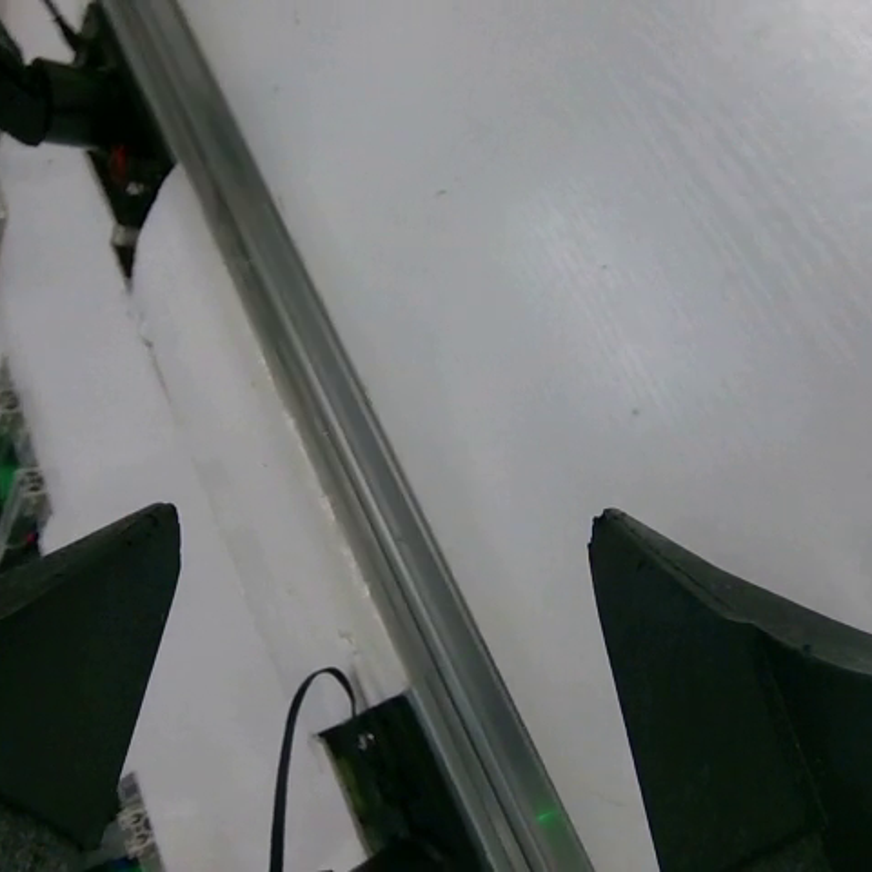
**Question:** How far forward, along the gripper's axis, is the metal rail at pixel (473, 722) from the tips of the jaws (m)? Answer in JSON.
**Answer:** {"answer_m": 0.04}

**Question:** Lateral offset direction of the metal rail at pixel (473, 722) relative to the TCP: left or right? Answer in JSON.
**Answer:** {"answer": "right"}

